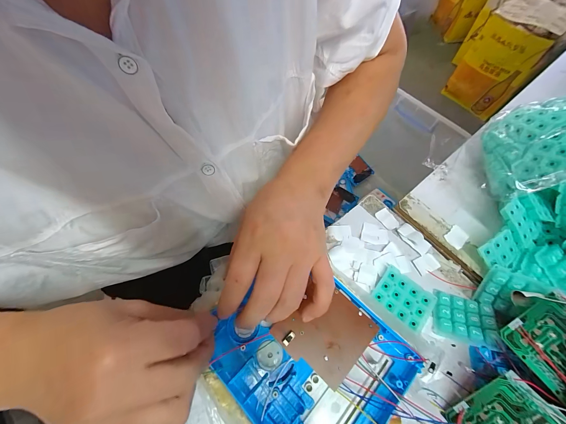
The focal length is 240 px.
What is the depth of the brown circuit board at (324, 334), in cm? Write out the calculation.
Edges: (273, 323), (340, 384)
Physical span: about 8.3 cm
Span in the image = sqrt((340 - 273)^2 + (384 - 323)^2) = 91 px
Depth = focal length * physical span / span in the image = 240 * 8.3 / 91 = 21.9 cm
